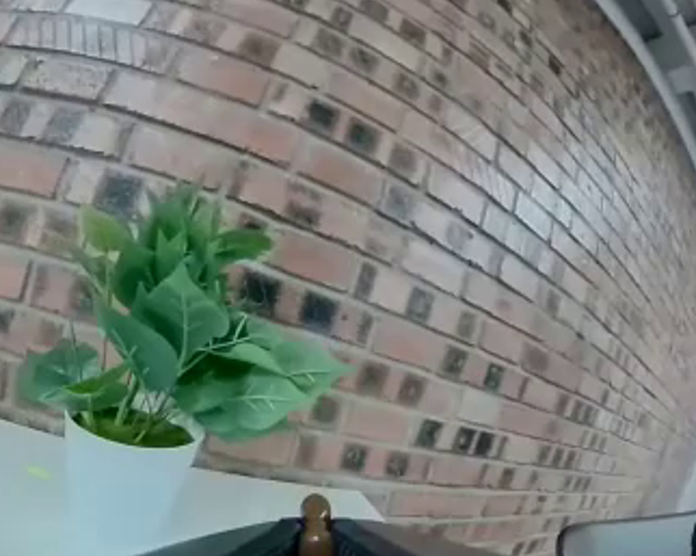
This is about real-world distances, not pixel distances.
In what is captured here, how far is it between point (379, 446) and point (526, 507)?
1.572ft

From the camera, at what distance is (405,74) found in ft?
1.616

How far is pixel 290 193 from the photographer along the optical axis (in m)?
0.403

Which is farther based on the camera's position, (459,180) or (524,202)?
(524,202)

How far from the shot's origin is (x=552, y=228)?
0.620 meters

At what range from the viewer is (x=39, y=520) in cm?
14.6

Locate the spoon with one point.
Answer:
[314, 528]

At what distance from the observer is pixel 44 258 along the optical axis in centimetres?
28.0

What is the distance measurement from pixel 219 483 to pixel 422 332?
34.4cm

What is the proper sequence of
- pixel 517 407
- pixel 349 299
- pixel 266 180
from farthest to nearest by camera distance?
pixel 517 407 > pixel 349 299 > pixel 266 180

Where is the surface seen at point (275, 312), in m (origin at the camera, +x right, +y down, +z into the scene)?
(-0.086, 0.039, 0.383)

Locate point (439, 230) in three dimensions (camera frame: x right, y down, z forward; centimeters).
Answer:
(13.5, -7.2, 49.5)

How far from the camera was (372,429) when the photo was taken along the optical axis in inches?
16.82

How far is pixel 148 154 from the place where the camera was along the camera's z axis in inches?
13.30

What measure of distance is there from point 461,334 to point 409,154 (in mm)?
277

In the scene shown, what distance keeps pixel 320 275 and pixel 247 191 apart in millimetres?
133

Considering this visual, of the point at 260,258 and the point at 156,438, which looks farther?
the point at 260,258

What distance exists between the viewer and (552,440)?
2.019 feet
